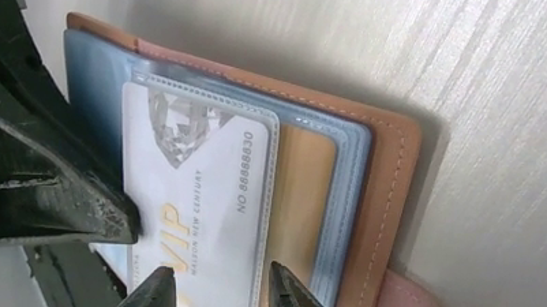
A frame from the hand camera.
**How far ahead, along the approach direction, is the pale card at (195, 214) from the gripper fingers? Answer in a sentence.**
The forward distance from the fingertips along the approach axis to the pale card at (195, 214) is 0.026 meters.

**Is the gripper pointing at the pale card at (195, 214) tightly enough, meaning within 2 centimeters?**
yes

